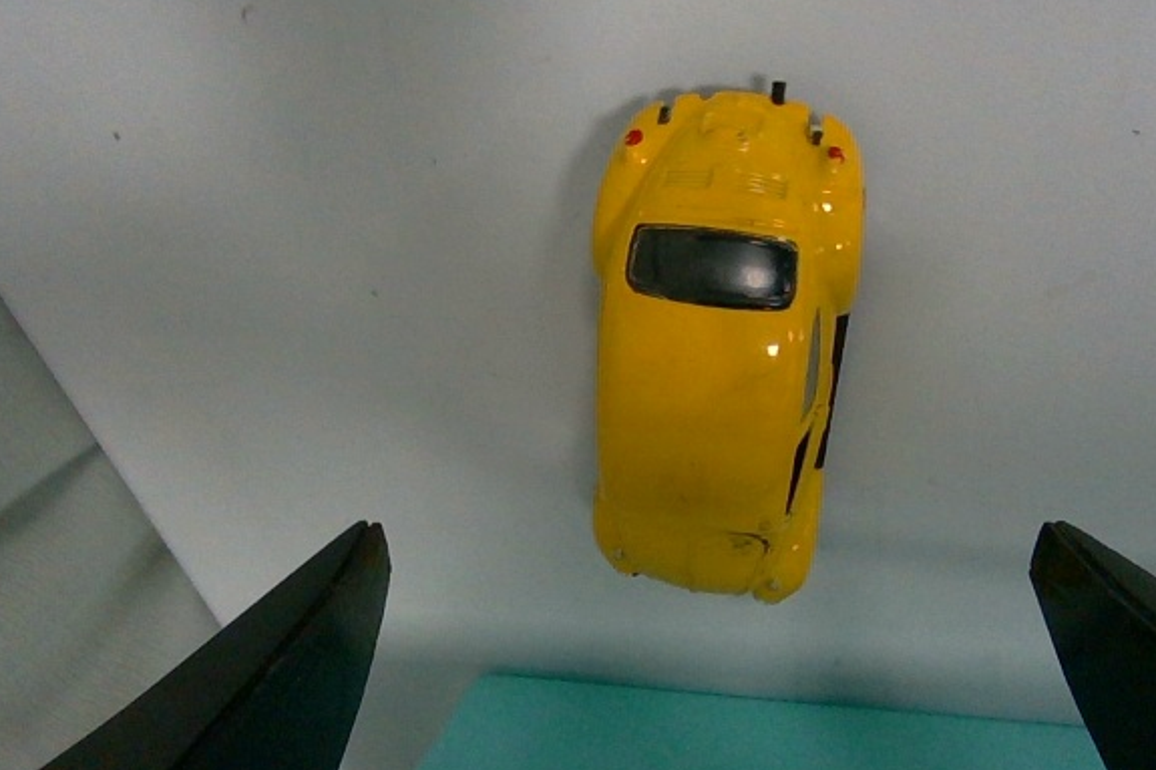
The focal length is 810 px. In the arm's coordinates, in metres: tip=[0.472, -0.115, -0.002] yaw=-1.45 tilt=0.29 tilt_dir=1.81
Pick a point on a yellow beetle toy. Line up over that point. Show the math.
Yellow beetle toy: at (716, 370)
Going straight down, the gripper lands at: (732, 408)
Error right in the picture ≈ -0.003 m
Error up in the picture ≈ 0.005 m
Picture right, in the arm's axes = (cos(yaw), sin(yaw)) = (cos(-1.45), sin(-1.45)) = (0.121, -0.993)
Picture up, in the arm's axes = (-sin(yaw), cos(yaw)) = (0.993, 0.121)
Move = error right × picture right + error up × picture up = -0.003 × (0.121, -0.993) + 0.005 × (0.993, 0.121) = (0.005, 0.004) m
Goal = tip + move = (0.472, -0.115) + (0.005, 0.004) = (0.477, -0.111) m
Distance to move = √(0.005² + 0.004²) = 0.006 m
Already lined up (within 0.02 m)? 0.006 < 0.02, so yes
